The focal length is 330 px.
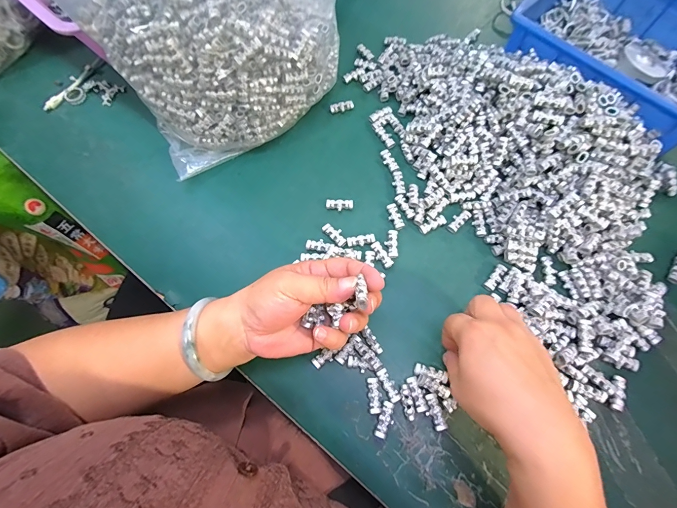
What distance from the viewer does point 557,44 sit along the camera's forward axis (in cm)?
37.7

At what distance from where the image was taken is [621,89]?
1.165 feet

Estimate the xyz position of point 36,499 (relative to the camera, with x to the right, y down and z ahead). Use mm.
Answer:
(-135, 110, 148)

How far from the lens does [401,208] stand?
367 mm

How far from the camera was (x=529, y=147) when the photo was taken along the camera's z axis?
35.3 centimetres

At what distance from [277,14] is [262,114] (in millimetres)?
97

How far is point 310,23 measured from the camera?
36.0 centimetres

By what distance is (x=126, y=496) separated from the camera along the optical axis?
0.159 m

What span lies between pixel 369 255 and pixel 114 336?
234mm

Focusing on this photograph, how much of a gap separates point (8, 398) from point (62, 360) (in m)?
0.038

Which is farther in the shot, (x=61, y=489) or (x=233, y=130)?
(x=233, y=130)

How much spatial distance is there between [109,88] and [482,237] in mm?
499

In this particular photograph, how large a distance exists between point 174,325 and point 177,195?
176mm

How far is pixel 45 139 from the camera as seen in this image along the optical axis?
0.402 metres

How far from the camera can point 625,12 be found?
16.91 inches

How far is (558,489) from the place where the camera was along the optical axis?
0.627 feet

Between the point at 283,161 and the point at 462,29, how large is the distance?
340 millimetres

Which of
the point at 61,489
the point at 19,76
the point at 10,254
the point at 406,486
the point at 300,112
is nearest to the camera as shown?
the point at 61,489

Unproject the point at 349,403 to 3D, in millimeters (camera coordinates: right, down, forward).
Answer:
(10, 136, 301)

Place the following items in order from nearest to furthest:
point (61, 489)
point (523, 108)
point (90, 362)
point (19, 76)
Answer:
point (61, 489), point (90, 362), point (523, 108), point (19, 76)

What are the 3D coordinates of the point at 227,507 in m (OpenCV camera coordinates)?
(-0.061, 0.138, 0.180)

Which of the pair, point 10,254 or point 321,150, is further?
point 10,254

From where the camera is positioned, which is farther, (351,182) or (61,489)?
(351,182)
